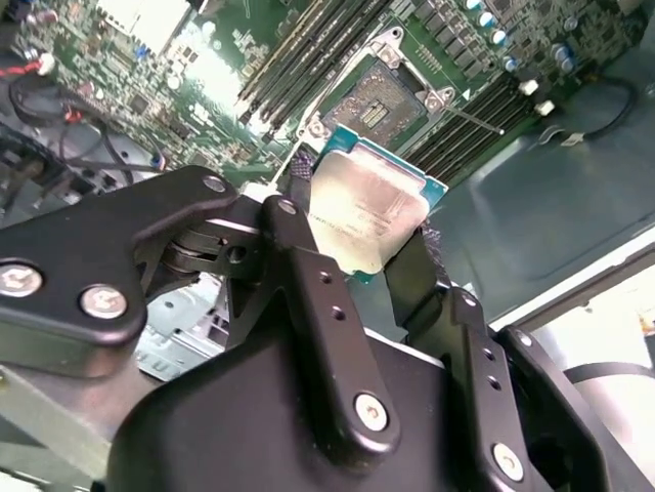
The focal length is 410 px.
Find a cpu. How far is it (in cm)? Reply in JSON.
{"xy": [369, 200], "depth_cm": 14.1}
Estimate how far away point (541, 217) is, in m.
0.244
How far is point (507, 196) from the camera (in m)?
0.280
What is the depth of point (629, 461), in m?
0.085
